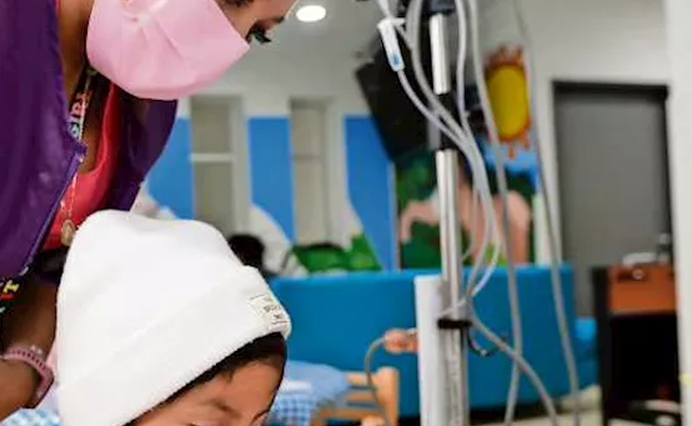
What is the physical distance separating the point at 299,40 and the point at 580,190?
244 cm

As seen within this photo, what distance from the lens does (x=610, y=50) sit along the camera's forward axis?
733 centimetres

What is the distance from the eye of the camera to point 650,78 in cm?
755

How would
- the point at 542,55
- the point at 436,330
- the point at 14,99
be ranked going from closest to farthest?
the point at 14,99, the point at 436,330, the point at 542,55

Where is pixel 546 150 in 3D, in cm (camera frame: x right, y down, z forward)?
(147, -46, 714)

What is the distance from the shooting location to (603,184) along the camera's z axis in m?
7.38

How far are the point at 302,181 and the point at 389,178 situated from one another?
2.39 feet

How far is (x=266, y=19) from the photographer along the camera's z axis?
867 millimetres

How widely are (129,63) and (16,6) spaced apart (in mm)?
133

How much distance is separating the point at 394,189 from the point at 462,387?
5.96 m

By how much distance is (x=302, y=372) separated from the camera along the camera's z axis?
11.1 feet

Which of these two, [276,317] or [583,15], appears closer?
[276,317]

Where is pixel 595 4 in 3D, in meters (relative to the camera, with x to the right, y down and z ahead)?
(1.75, -1.49, 6.93)

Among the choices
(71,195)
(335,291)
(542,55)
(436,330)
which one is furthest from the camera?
(542,55)

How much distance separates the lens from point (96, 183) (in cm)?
93

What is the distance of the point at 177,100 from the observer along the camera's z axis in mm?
1030

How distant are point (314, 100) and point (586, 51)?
2.12 m

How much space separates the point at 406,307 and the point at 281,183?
8.40ft

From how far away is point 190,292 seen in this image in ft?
2.59

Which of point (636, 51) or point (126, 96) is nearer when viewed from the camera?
point (126, 96)

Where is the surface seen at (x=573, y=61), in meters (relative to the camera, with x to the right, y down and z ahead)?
(1.67, -1.12, 7.17)

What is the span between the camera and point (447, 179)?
1.84m

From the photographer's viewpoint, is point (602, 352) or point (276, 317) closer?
point (276, 317)
